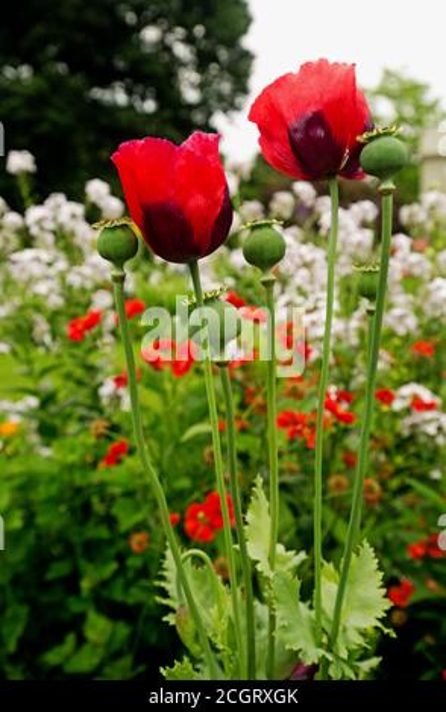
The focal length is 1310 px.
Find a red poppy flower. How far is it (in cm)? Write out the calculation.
Pixel: (176, 194)
Edges: (149, 138), (205, 255)
Size in pixels = sqrt((205 - 149)^2 + (255 - 138)^2) = 130 px
Actual size: about 8.3 cm
Depth = focal length * actual size / size in pixels = 1310 * 8.3 / 130 = 83.6 cm
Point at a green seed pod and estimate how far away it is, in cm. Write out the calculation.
Pixel: (216, 324)
Edges: (211, 300), (222, 356)
Size in pixels = sqrt((222 - 211)^2 + (356 - 300)^2) = 57 px
Actual size: about 3.6 cm
Depth = focal length * actual size / size in pixels = 1310 * 3.6 / 57 = 82.7 cm
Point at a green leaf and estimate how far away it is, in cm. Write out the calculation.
Pixel: (355, 600)
Edges: (345, 658), (364, 541)
Size in pixels = sqrt((364 - 345)^2 + (658 - 541)^2) = 119 px
Actual size: about 8.3 cm
Depth = focal length * actual size / size in pixels = 1310 * 8.3 / 119 = 91.4 cm
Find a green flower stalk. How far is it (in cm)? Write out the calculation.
Pixel: (380, 167)
Edges: (334, 649), (393, 131)
Size in pixels = sqrt((393 - 334)^2 + (649 - 131)^2) = 521 px
Actual size: about 32.5 cm
Depth = focal length * actual size / size in pixels = 1310 * 32.5 / 521 = 81.7 cm
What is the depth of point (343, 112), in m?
0.863
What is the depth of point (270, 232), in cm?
86.4
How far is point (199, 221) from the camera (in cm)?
84.5
